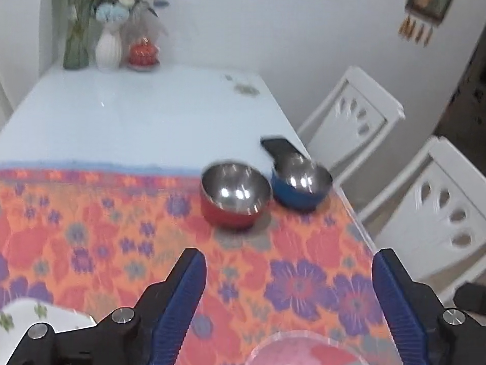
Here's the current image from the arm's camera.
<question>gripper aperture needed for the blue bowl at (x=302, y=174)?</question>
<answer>Close to 11.5 centimeters.</answer>
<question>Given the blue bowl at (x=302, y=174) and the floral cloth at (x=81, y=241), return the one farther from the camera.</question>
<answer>The blue bowl is more distant.</answer>
